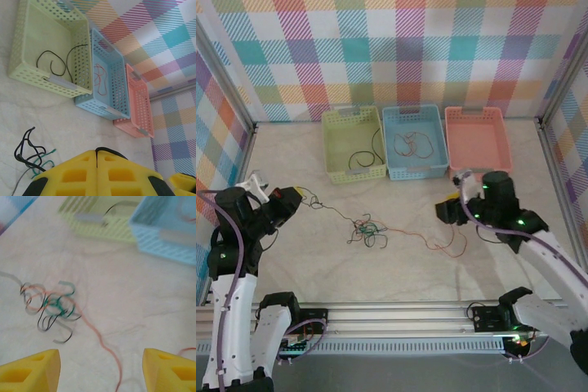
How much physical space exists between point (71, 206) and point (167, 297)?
0.336 m

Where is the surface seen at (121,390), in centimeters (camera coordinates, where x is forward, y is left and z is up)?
(25.9, -3.6, -14.7)

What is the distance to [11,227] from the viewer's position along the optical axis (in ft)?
2.078

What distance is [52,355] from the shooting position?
0.083 meters

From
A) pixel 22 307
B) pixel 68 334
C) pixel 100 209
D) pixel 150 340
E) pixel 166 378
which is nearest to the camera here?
pixel 166 378

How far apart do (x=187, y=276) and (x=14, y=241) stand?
54.6 centimetres

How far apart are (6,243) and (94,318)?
0.459 metres

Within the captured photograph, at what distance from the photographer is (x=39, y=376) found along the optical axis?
0.217 ft

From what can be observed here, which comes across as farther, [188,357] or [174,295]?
[174,295]

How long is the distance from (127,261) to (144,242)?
0.056m

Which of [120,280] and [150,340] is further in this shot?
[120,280]

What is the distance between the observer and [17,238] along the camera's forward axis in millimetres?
581

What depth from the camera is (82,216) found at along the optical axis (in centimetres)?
36.7

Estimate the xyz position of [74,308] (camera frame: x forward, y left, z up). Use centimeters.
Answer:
(36.1, 5.0, -3.1)

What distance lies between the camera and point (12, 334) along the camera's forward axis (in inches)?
15.25

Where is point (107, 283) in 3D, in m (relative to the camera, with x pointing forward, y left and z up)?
(0.362, -0.019, 0.023)

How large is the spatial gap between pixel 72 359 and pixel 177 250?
27.0 cm

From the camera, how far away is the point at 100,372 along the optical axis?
0.283m

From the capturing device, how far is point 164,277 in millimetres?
322

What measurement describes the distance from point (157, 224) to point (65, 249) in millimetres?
240

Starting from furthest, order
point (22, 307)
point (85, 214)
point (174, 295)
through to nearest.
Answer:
point (22, 307), point (85, 214), point (174, 295)

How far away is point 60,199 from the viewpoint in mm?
602

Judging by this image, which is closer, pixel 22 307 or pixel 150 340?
pixel 150 340
